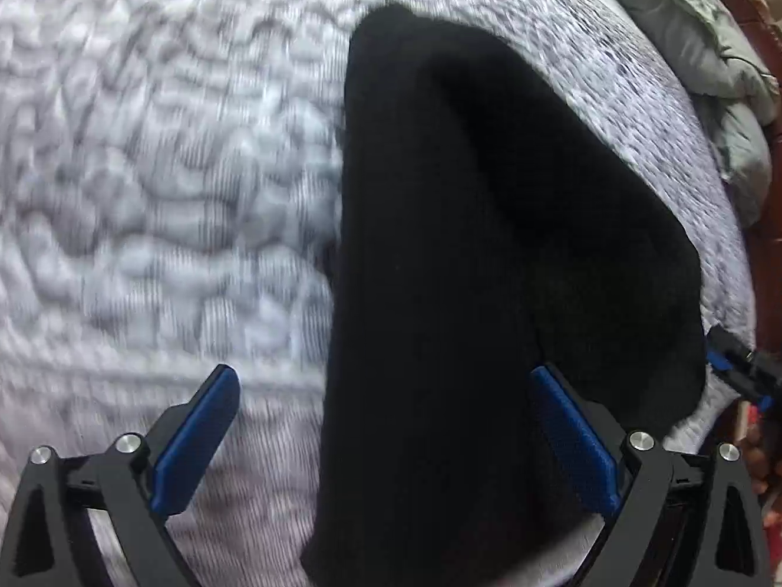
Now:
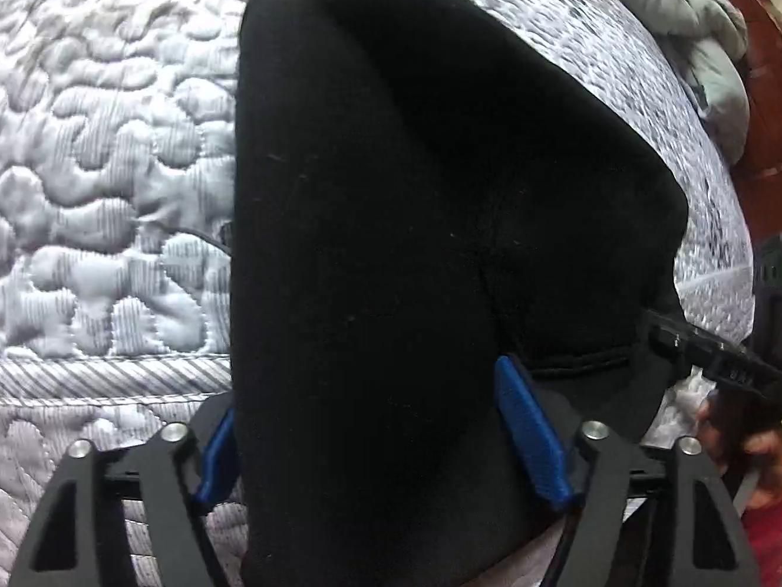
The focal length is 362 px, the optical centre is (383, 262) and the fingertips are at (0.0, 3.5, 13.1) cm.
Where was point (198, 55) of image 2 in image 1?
[302, 81]
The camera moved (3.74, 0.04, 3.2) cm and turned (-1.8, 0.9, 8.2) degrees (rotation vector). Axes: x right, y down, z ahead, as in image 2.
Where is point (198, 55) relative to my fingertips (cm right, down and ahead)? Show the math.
Match in image 1: (302, 81)
Lens distortion: too large to triangulate
Estimated depth: about 12.3 cm
Right of the camera: about -8.0 cm
Down from the camera: about -9.0 cm
From the fingertips = (right, down, depth) - fingertips = (-8.0, -9.0, 12.3) - (0.0, 3.5, 13.1) = (-8.0, -12.5, -0.8) cm
If I closed now, would that point be between the fingertips? no
